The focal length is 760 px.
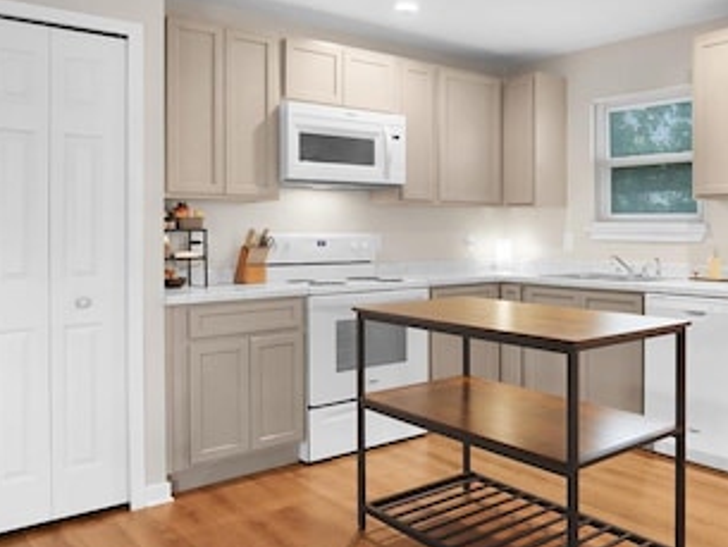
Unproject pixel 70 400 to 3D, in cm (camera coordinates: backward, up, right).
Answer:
(-343, -50, -114)

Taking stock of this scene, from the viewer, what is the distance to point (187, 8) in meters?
4.21

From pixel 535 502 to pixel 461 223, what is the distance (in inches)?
101

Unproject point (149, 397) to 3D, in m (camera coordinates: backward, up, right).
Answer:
(-3.58, -0.53, -0.88)

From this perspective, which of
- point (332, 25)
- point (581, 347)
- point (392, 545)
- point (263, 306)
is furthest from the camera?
point (332, 25)

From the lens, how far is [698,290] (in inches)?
136

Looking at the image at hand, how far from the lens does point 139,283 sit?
3.51 m

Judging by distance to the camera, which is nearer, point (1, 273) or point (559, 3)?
point (1, 273)

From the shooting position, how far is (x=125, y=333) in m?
3.52

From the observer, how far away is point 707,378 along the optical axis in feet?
11.3

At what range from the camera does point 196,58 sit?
3941 millimetres

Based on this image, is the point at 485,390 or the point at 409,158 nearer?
the point at 485,390

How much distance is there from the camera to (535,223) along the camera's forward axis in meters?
5.22

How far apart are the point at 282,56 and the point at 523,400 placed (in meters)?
2.31

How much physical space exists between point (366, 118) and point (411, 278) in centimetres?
108

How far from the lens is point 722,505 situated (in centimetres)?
306

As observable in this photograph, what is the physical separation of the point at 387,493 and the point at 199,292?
1.29 meters

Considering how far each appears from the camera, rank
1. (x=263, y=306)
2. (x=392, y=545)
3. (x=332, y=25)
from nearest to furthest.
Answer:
(x=392, y=545)
(x=263, y=306)
(x=332, y=25)

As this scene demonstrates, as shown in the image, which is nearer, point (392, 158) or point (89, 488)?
point (89, 488)

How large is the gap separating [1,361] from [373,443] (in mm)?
1788

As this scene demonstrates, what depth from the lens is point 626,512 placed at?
305cm

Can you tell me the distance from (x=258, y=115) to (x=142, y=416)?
1600 millimetres

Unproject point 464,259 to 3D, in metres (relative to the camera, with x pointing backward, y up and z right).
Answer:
(-5.29, 0.10, 0.72)
